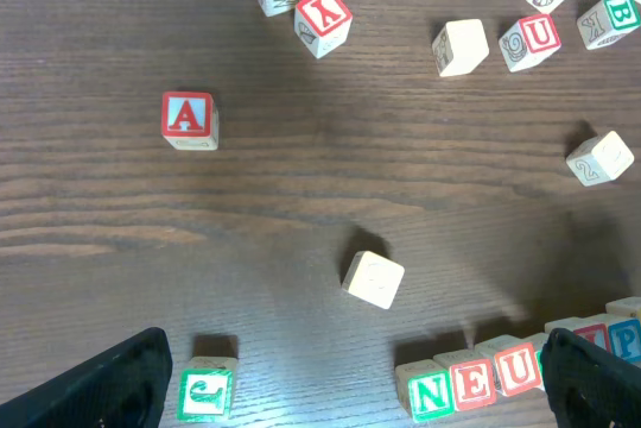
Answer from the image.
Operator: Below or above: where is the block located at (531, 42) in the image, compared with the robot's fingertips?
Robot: Above
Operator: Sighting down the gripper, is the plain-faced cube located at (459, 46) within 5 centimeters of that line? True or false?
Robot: False
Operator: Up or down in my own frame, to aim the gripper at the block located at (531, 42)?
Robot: Up
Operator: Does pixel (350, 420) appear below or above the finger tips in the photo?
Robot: Below
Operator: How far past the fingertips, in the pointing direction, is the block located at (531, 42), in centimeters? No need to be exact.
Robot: 26 centimeters
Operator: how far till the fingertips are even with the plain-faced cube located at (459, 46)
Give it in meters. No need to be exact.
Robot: 0.24 meters
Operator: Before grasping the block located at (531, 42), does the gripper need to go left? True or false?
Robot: False
